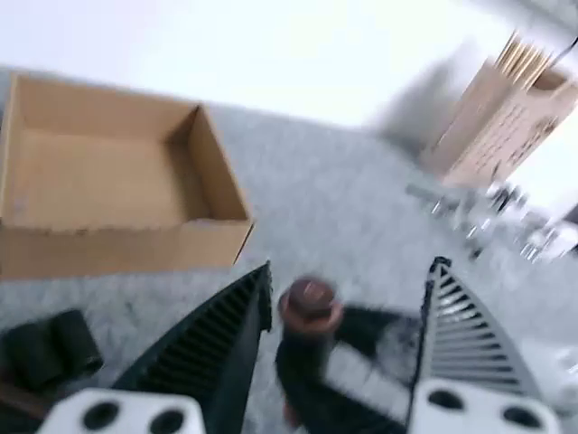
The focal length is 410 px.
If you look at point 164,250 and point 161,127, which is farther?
point 161,127

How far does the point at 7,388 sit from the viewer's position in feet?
0.639

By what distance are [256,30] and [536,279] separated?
0.452 meters

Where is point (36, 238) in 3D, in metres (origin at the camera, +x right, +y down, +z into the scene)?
(-0.135, 0.011, 0.217)

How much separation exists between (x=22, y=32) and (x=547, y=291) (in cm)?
63.1

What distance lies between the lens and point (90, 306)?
9.84 inches

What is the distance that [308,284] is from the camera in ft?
0.443

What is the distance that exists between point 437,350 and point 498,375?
1.2 cm

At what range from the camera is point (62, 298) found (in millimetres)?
246

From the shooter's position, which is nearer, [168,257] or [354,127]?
[168,257]

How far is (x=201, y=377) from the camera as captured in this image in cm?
8.6

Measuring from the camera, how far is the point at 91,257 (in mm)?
243

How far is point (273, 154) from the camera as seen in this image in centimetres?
47.5

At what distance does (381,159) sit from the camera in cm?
59.0

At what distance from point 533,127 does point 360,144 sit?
0.238 metres

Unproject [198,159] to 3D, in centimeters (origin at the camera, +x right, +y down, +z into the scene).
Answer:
(-8.3, -5.1, 36.5)

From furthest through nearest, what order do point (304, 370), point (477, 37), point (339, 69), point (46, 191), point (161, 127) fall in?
point (477, 37) → point (339, 69) → point (161, 127) → point (46, 191) → point (304, 370)

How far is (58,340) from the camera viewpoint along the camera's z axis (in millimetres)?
217

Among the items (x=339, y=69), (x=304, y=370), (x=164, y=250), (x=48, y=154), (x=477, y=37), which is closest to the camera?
(x=304, y=370)

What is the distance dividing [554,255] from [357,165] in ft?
1.048

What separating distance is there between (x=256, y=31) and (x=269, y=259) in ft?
0.868

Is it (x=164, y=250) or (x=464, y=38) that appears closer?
(x=164, y=250)

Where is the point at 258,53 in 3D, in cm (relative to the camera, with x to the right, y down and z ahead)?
(-3.7, -18.8, 47.2)
